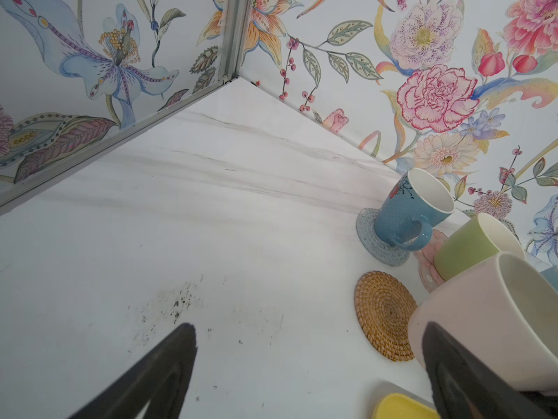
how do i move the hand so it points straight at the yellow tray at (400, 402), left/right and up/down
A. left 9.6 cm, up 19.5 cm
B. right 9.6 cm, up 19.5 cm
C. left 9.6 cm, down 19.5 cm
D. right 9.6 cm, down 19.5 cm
D.

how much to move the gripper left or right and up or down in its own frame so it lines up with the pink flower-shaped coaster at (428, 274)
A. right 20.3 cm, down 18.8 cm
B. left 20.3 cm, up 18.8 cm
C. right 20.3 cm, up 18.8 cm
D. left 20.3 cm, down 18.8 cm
A.

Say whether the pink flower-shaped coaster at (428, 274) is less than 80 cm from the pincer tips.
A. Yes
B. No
A.

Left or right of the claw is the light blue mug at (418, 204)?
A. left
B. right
B.

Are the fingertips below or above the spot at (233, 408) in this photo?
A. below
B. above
B.

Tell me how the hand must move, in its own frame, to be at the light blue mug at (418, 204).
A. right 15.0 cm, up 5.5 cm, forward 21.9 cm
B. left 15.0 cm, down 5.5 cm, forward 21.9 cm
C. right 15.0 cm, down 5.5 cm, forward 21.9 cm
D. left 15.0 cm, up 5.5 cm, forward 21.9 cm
C.

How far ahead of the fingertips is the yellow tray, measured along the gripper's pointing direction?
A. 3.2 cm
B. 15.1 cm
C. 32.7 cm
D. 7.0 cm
D.

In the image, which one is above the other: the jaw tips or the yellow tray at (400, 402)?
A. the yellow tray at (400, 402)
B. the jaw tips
B.

